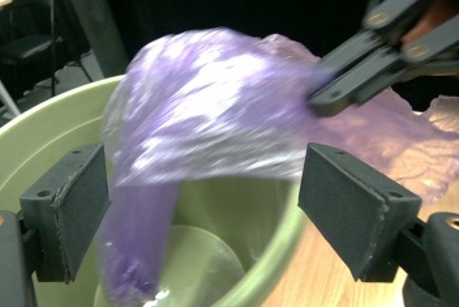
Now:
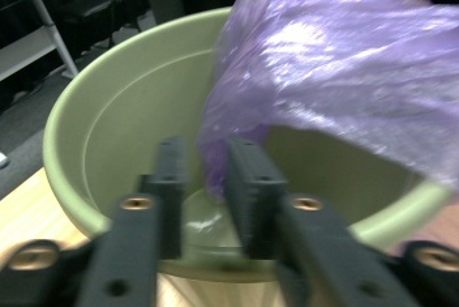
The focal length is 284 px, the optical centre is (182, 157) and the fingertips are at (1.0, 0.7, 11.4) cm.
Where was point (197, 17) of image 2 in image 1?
[99, 83]
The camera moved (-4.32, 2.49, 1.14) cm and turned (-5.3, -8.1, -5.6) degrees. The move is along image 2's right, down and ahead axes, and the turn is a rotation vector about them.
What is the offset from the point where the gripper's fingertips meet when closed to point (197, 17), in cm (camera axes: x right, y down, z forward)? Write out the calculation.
Same point in image 1: (99, 83)
Lens distortion: small
With the camera's turn undone = (99, 83) rotated by (5.3, 8.1, 5.6) degrees = (148, 51)
Shift in x = 148 − 197 = -49 px
Pixels from centre = 148 − 182 = -34 px
Depth = (focal length × move right − pixels from centre × move ahead) ÷ shift = (284 × (-4.32) − (-34) × 1.14) ÷ (-49) = (-1226.88 − (-38.76)) ÷ (-49) = -1188.12 ÷ (-49) = 24.2 cm
Right of the camera = (x − centre x) × depth ÷ focal length = (197 − 182) × 24.2 ÷ 284 = 1.3 cm
Down from the camera = (y − centre y) × depth ÷ focal length = (17 − 157) × 24.2 ÷ 284 = -11.9 cm
Offset = (right, down, depth) − fingertips = (1.3, -11.9, 24.2) − (1.0, 0.7, 11.4) = (0.3, -12.6, 12.8) cm
If I closed now, would that point be between the fingertips? no
